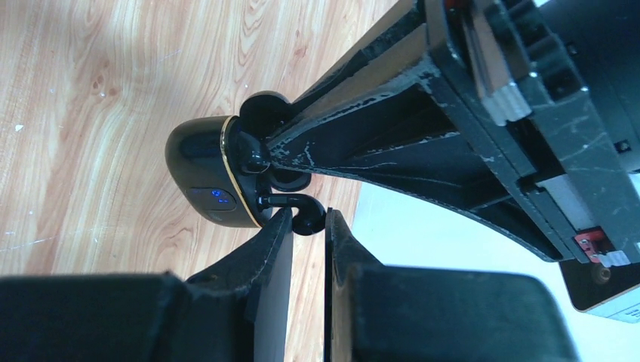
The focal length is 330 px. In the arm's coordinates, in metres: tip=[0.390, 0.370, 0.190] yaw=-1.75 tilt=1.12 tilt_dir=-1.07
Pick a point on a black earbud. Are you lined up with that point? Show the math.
Black earbud: at (309, 218)
Where the gripper would land if lowered straight down: (115, 172)
Error right in the image ≈ -0.007 m, ignoring height (the point only appears right of the landing spot because of the viewpoint)
Error up in the image ≈ 0.004 m
Image right, in the arm's axes = (cos(yaw), sin(yaw)) = (cos(-1.75), sin(-1.75)) = (-0.178, -0.984)
Image up, in the arm's axes = (-sin(yaw), cos(yaw)) = (0.984, -0.178)
Move = error right × image right + error up × image up = -0.007 × (-0.178, -0.984) + 0.004 × (0.984, -0.178) = (0.005, 0.006) m
New position = tip + move = (0.390, 0.370) + (0.005, 0.006) = (0.395, 0.376) m
Distance to move = √(0.005² + 0.006²) = 0.008 m
Lined up (within 0.02 m)? 0.008 < 0.02, so yes
